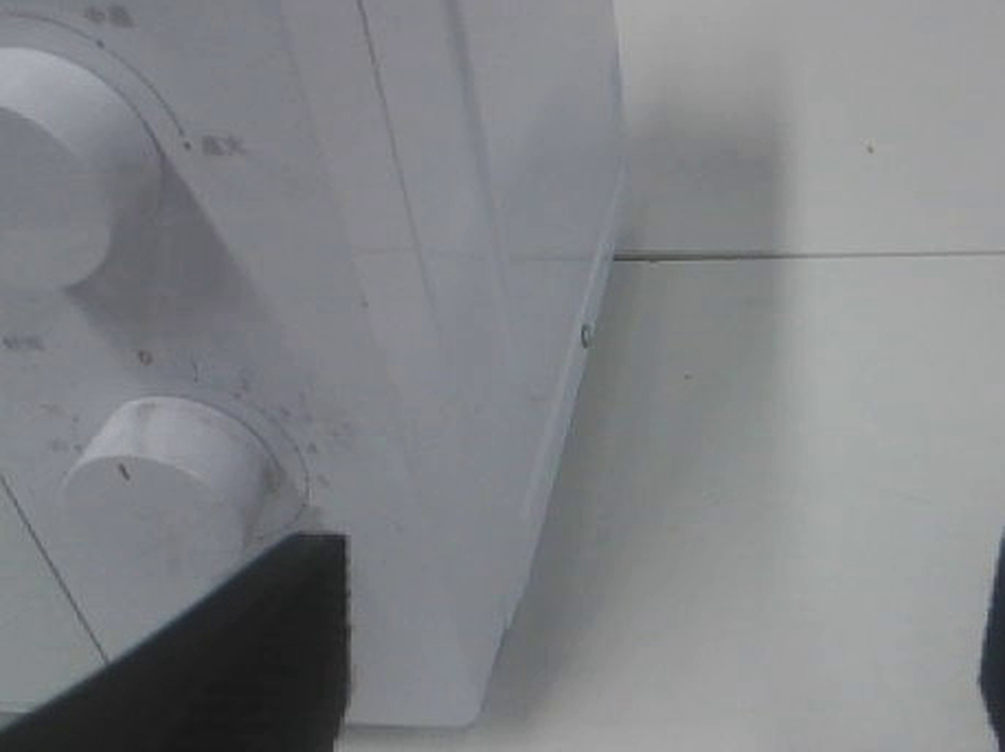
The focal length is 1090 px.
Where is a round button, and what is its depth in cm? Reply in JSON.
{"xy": [60, 152], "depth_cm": 17.1}
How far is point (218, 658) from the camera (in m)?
0.088
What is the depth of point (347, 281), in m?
0.201
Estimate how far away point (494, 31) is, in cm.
28.3
